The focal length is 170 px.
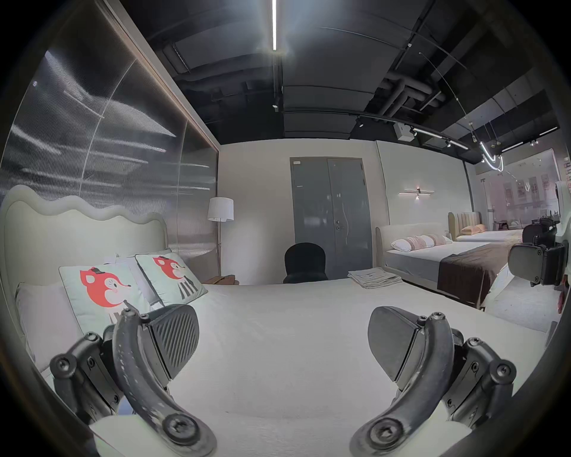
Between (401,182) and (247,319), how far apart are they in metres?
3.686

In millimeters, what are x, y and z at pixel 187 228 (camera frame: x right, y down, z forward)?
(-1230, 0, 1876)

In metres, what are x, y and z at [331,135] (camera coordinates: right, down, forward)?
(0.885, -1.794, 2.892)

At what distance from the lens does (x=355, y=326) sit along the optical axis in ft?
1.869

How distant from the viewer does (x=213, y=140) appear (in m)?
2.594

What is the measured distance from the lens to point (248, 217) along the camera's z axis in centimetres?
284.8

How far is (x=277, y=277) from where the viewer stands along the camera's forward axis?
9.170ft

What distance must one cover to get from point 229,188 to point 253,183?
0.455 m

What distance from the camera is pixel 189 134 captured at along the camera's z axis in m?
1.846

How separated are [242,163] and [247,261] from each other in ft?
5.851

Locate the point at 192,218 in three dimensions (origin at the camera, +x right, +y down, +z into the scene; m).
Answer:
(-1.236, -0.126, 2.025)

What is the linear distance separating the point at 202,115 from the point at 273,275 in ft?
12.302

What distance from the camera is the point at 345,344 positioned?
0.462 m

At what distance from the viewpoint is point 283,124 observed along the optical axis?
2.660 meters

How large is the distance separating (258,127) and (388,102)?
8.998 ft

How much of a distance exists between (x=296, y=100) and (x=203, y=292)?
255.7cm

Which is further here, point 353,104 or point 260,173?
point 260,173

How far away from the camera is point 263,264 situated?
9.170 feet

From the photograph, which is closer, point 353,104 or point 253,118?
point 353,104

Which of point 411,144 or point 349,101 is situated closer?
point 349,101

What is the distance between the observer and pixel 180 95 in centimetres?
139.1
